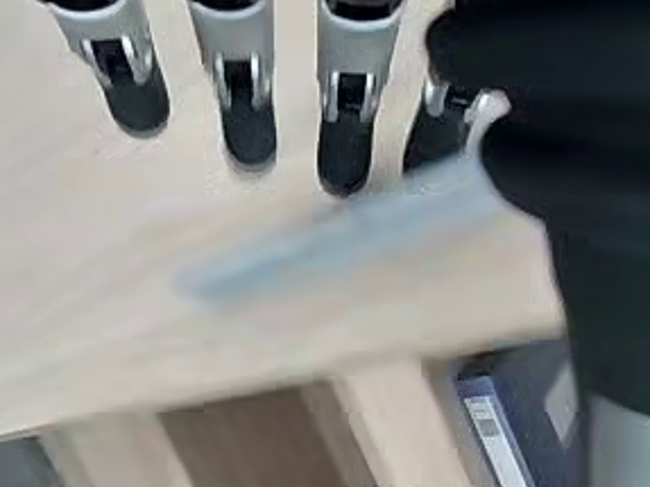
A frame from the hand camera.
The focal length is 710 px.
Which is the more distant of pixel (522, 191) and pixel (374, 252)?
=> pixel (374, 252)
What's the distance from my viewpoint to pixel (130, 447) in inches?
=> 30.0 inches
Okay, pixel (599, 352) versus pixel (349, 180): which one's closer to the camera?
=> pixel (599, 352)
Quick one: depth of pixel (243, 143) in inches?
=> 6.9 inches
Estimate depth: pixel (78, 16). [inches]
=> 5.1 inches
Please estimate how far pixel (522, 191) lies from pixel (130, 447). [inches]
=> 30.3 inches
